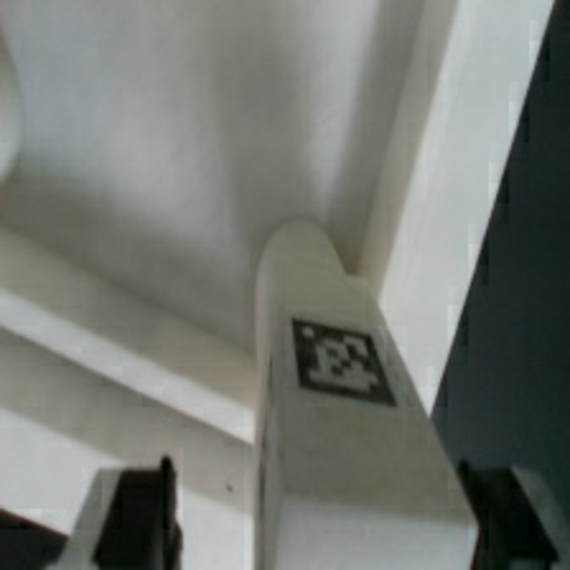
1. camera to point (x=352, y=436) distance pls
0.072 metres
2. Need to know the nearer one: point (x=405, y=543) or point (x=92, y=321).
point (x=405, y=543)
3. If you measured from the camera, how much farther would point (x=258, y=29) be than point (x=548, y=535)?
0.062 metres
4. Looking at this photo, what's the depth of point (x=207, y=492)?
0.133 metres
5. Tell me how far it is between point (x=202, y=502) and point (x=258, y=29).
0.090 metres
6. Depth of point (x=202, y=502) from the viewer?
0.132 metres
